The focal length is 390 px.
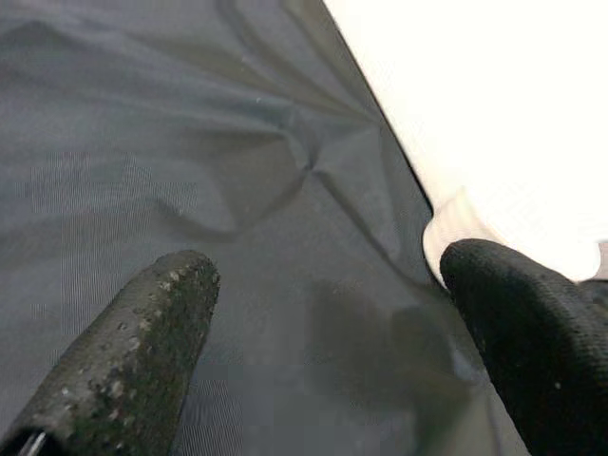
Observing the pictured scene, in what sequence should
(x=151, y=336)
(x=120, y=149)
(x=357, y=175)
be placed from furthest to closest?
(x=357, y=175) > (x=120, y=149) > (x=151, y=336)

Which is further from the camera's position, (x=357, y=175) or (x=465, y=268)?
(x=357, y=175)

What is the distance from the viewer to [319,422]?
0.11 metres

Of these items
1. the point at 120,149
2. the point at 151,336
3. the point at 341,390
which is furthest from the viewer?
the point at 120,149

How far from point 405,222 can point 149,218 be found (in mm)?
110

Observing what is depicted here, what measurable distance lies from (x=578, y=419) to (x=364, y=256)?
10.1 centimetres

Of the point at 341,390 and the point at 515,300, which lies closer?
the point at 515,300

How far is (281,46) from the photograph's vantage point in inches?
9.40

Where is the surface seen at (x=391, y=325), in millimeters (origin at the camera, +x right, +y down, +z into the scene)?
(31, 36, 140)

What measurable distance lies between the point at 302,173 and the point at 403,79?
0.337 ft

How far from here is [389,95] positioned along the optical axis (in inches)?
9.25

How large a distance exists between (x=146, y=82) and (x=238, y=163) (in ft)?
0.19

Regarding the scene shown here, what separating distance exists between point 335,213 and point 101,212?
0.09 meters

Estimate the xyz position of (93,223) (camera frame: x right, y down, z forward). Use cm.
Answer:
(-6.8, -0.1, 12.3)

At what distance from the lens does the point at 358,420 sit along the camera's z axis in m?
0.11

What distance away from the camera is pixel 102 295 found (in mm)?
110

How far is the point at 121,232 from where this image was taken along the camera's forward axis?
12.4cm

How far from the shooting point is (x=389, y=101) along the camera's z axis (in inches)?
9.24

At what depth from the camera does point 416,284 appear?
158 millimetres

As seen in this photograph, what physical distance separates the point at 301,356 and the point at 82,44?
167 millimetres

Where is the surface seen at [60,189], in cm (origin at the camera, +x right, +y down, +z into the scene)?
(-8.0, -1.2, 12.5)

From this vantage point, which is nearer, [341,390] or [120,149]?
[341,390]

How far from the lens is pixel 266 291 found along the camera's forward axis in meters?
0.13
